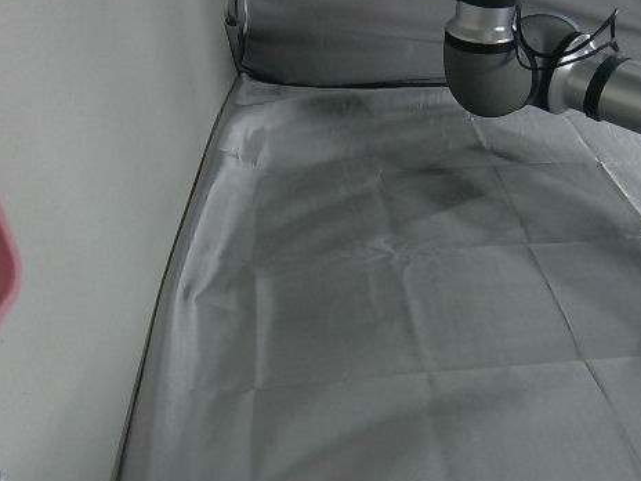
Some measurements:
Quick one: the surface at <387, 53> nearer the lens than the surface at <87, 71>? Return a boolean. false
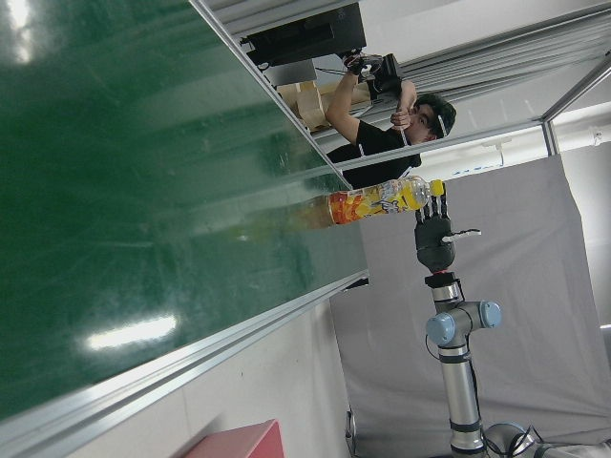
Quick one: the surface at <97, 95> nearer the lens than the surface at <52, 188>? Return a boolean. false
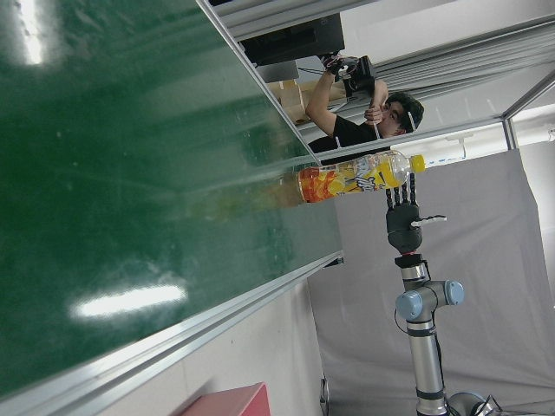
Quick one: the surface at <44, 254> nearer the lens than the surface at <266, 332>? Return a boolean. true
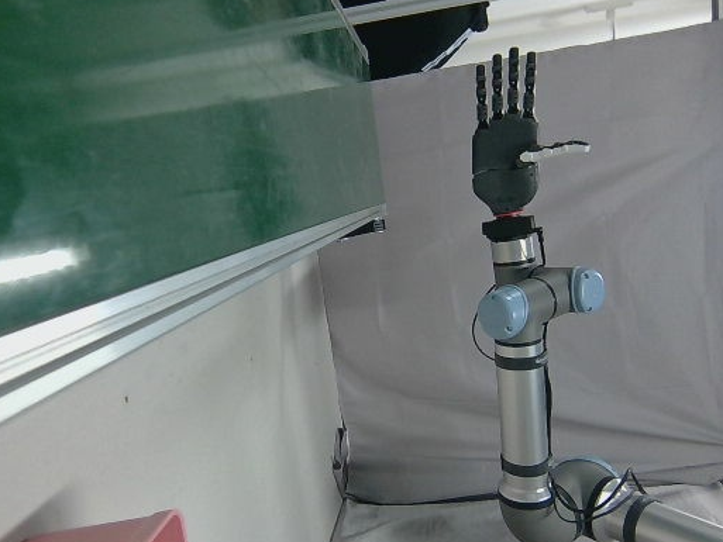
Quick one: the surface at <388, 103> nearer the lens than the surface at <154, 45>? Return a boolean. false
